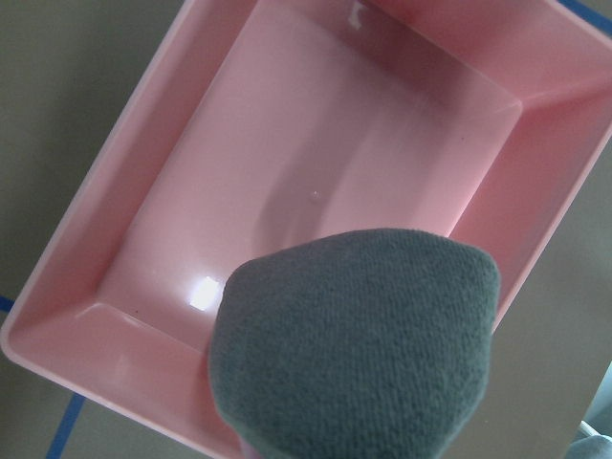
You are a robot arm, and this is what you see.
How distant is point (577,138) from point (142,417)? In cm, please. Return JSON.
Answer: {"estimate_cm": 31.5}
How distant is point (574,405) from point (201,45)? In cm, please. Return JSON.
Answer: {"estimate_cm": 42.0}
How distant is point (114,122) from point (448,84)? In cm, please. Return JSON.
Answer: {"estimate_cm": 25.9}
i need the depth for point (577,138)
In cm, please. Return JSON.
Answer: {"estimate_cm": 28.4}
